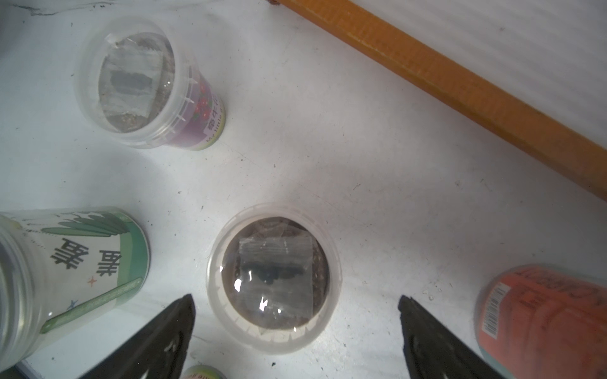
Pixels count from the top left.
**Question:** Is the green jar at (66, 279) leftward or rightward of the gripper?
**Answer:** left

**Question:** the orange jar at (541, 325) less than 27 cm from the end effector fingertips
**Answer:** yes

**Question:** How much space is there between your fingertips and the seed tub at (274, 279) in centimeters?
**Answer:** about 2 cm

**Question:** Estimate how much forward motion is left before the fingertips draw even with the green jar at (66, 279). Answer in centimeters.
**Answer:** about 3 cm

